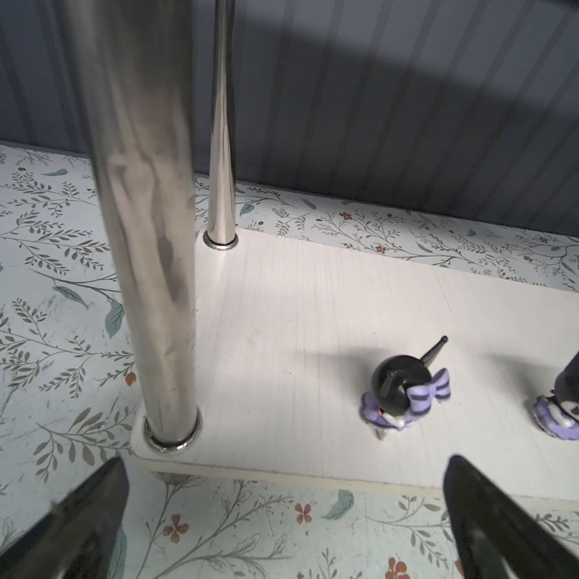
- Report the horizontal and vertical correction that brings the gripper in line with the shiny metal leg located at (128, 41).
- Slide 2.6 cm to the left and 9.8 cm up.
- How far does the arm still need to advance before the fingertips are even with the shiny metal leg located at (128, 41)?
- 0.7 cm more.
